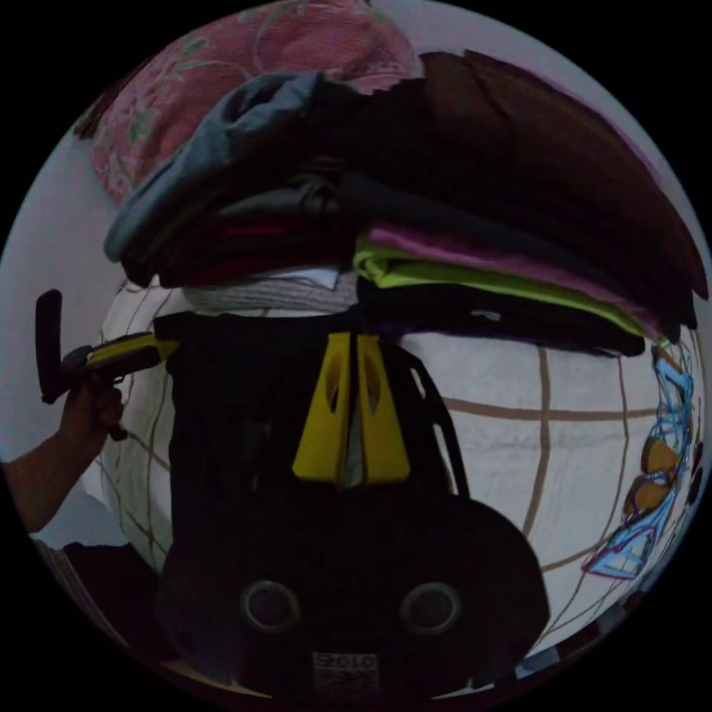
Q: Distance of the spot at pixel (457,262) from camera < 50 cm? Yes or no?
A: Yes
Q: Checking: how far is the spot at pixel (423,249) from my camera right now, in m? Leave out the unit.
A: 0.181
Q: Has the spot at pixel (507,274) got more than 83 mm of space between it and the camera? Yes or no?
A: Yes
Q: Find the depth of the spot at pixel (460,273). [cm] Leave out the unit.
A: 19.9
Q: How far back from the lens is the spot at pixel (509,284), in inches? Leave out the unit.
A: 7.2
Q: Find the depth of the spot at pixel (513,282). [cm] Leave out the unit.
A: 18.3
